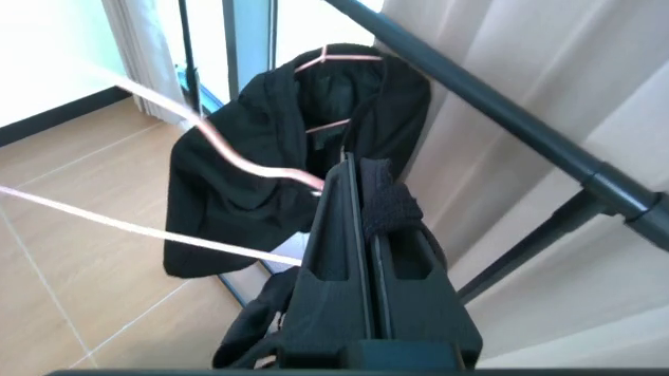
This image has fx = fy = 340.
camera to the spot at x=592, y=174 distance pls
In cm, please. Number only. 25.7
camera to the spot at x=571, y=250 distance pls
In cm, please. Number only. 58.2
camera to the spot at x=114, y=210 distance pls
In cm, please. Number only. 138.2
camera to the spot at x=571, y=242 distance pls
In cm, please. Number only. 57.0
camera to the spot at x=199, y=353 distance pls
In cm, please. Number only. 112.2
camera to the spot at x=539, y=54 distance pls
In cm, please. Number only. 46.5
